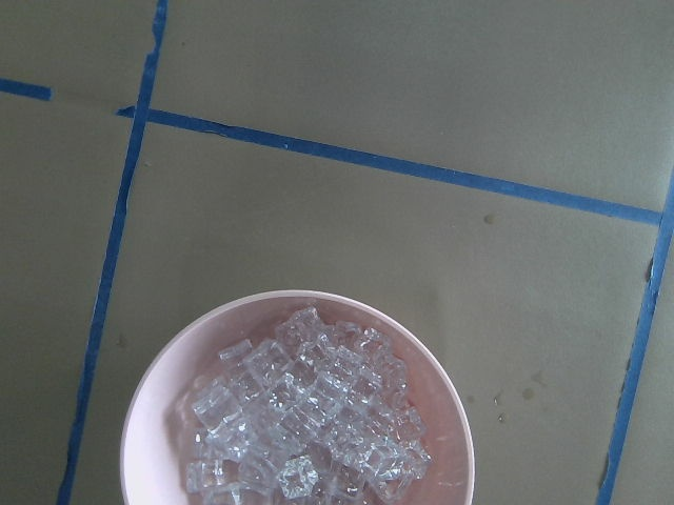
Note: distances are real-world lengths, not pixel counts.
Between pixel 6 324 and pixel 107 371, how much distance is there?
0.289 feet

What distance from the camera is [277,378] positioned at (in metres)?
0.331

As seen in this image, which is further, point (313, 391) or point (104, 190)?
point (104, 190)

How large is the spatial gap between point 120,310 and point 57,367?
2.66 inches

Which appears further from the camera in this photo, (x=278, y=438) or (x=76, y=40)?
(x=76, y=40)

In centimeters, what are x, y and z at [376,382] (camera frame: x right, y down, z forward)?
(2.6, 8.9, 33.0)

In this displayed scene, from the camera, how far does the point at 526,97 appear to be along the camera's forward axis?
0.365m

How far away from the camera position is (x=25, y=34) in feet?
1.227

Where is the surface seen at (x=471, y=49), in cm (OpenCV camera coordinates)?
(10.0, -15.1, 36.5)

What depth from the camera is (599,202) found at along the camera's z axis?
1.198 ft

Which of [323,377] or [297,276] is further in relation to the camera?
[297,276]

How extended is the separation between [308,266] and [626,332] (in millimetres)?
246

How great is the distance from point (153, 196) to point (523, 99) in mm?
291

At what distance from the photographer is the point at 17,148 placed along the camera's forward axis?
0.376 meters

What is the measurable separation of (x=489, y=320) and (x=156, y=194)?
27.2cm

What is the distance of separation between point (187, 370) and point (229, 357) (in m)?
0.029

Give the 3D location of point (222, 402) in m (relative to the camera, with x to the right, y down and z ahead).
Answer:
(-0.078, 0.103, 0.330)

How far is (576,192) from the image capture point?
1.200 ft

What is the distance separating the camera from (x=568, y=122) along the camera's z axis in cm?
36.5

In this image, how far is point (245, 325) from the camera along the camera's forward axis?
1.069 feet

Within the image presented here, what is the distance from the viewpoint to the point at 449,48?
366 mm
